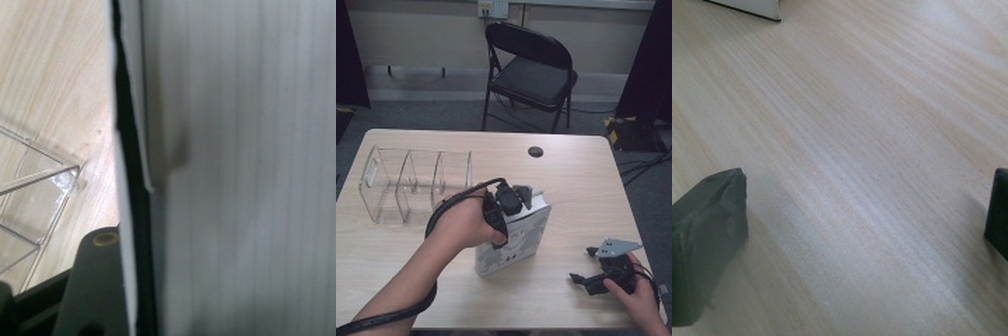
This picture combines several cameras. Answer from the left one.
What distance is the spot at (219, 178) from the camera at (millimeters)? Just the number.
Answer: 56
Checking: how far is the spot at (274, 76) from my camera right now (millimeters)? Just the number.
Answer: 52
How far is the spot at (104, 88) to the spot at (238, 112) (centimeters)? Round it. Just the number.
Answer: 21
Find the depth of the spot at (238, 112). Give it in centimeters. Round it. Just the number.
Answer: 5
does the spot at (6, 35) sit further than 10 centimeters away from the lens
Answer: yes
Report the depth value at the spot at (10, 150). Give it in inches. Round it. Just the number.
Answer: 11
